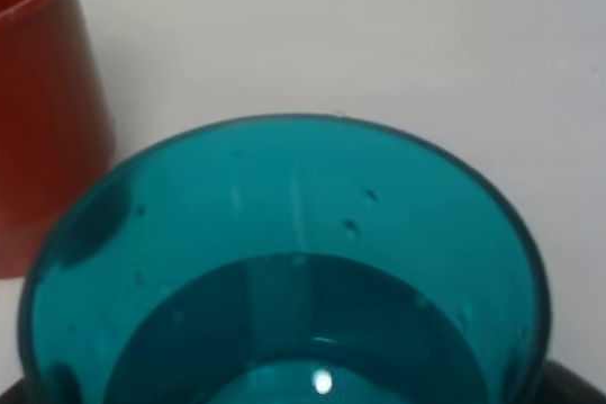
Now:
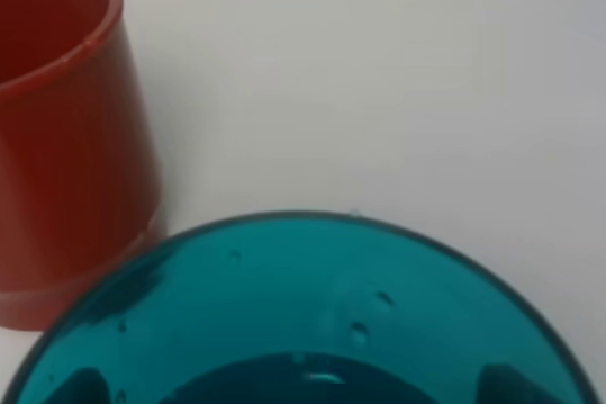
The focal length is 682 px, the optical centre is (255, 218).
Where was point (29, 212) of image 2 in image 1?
out of view
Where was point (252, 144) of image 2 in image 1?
[202, 105]
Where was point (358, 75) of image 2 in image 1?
[302, 41]
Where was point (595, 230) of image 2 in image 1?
[516, 175]
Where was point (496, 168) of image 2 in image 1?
[429, 123]
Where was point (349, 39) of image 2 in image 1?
[294, 7]
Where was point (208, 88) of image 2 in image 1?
[159, 53]
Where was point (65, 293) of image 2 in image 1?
[24, 239]
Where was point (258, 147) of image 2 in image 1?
[207, 108]
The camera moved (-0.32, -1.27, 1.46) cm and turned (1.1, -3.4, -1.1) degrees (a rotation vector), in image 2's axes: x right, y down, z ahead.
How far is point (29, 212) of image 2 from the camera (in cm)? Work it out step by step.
Same point in image 1: out of view, so can't triangulate
Depth ~ 17.6 cm
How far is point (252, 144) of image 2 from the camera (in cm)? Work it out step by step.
Same point in image 1: (202, 105)
Lens distortion: small
Corrected for the turn = (202, 105) rotated by (-1.1, 3.4, 1.1) degrees = (245, 118)
Shift in y = 118 - 144 = -26 px
Pixels from centre = 118 - 218 = -100 px
Depth = (focal length * move down - pixels from centre * move ahead) / shift = (682 * (-1.27) - (-100) * 1.46) / (-26) = (-866.14 - (-146)) / (-26) = -720.14 / (-26) = 27.7 cm
